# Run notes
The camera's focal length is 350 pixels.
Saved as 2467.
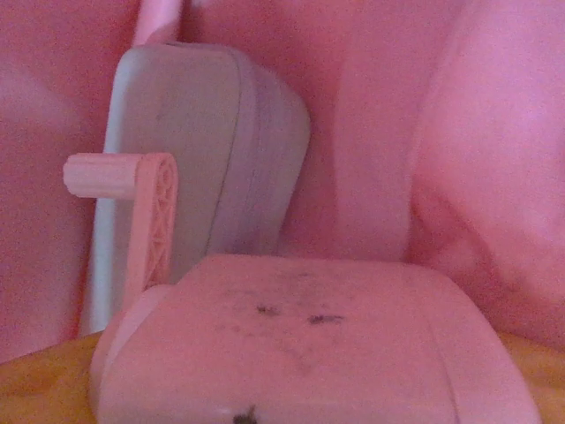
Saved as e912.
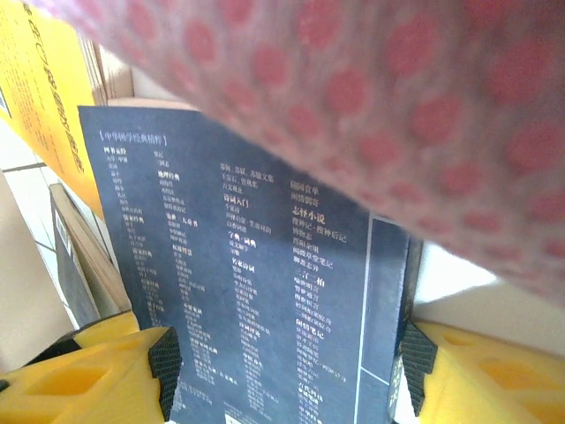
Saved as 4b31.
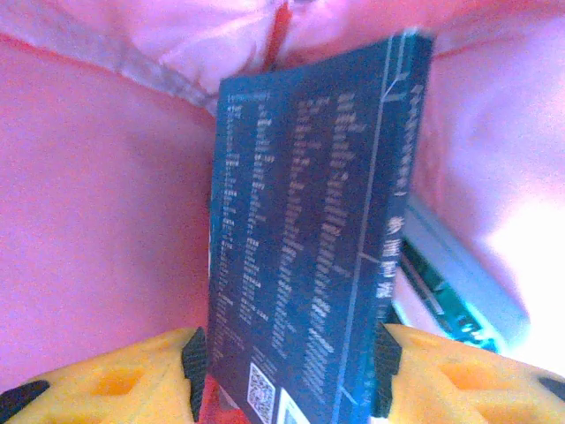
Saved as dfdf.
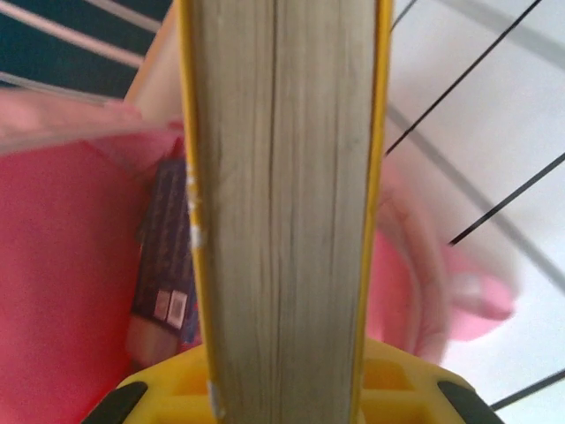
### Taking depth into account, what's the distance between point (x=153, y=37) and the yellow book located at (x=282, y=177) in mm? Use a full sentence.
The direct distance between point (x=153, y=37) and the yellow book located at (x=282, y=177) works out to 527 mm.

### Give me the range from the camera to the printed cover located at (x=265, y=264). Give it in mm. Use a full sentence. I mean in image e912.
The distance from the camera to the printed cover located at (x=265, y=264) comes out to 110 mm.

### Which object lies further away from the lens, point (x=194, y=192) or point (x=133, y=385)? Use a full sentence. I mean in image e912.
Between point (x=194, y=192) and point (x=133, y=385), the greater distance from the camera belongs to point (x=194, y=192).

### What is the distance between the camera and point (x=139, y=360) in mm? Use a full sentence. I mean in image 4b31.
The estimated depth of point (x=139, y=360) from the camera is 71 mm.

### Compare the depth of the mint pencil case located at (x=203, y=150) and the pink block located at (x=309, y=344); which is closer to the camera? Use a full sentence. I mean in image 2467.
Looking at the mint pencil case located at (x=203, y=150) and the pink block located at (x=309, y=344), the camera sits closer to the pink block.

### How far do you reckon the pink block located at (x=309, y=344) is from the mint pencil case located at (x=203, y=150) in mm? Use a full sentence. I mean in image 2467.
The mint pencil case located at (x=203, y=150) lies at a distance from the pink block located at (x=309, y=344) of about 70 mm.

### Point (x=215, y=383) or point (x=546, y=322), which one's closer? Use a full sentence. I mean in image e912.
Of point (x=546, y=322) and point (x=215, y=383), the shallower in depth is point (x=546, y=322).

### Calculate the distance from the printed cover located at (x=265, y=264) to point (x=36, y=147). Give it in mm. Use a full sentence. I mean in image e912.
A string stretched from the printed cover located at (x=265, y=264) to point (x=36, y=147) would measure 215 mm.

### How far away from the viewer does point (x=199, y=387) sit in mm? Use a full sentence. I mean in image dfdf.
The distance from the camera to point (x=199, y=387) comes out to 65 mm.

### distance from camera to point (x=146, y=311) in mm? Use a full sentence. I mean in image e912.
The camera sees point (x=146, y=311) at a depth of 177 mm.

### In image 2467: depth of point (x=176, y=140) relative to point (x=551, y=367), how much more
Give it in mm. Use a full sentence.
The difference in camera distance, point (x=176, y=140) minus point (x=551, y=367), is 39 mm.

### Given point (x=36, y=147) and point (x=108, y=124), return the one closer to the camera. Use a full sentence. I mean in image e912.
Between point (x=36, y=147) and point (x=108, y=124), the lens is nearest to point (x=108, y=124).

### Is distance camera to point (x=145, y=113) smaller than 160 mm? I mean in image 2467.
Yes

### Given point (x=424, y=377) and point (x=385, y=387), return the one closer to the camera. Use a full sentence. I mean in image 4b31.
From the camera's viewpoint, the closer of point (x=424, y=377) and point (x=385, y=387) is point (x=424, y=377).

